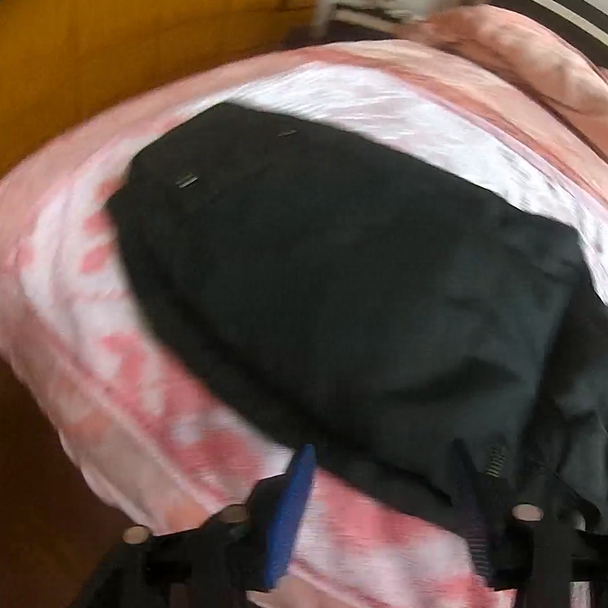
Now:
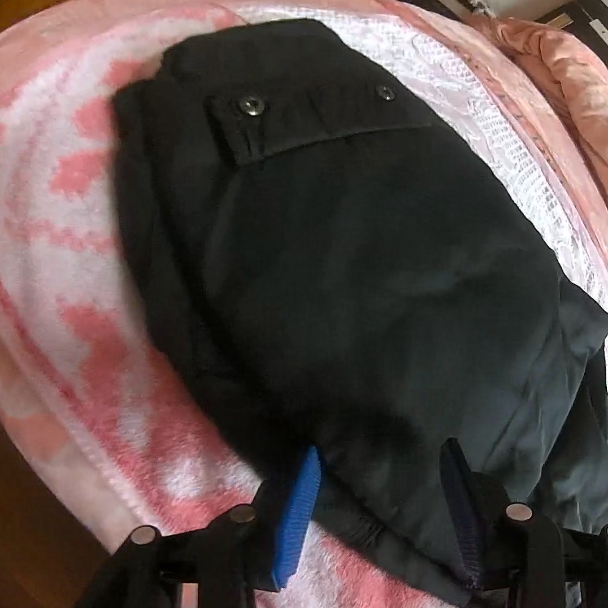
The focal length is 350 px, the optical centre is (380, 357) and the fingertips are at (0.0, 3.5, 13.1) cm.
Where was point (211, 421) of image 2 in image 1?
[215, 389]
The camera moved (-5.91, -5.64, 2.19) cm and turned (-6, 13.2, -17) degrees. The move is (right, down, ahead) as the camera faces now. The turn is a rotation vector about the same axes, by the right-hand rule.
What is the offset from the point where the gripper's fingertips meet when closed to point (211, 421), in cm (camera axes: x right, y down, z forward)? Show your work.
Match in image 1: (215, 389)
Lens distortion: too large to triangulate
Depth by eye ≈ 11.4 cm
Right of the camera ≈ -6.1 cm
Down from the camera ≈ 2.3 cm
From the fingertips = (right, down, depth) - fingertips = (-6.1, 2.3, 11.4) - (0.0, 3.5, 13.1) = (-6.1, -1.2, -1.7) cm
Between the fingers? no
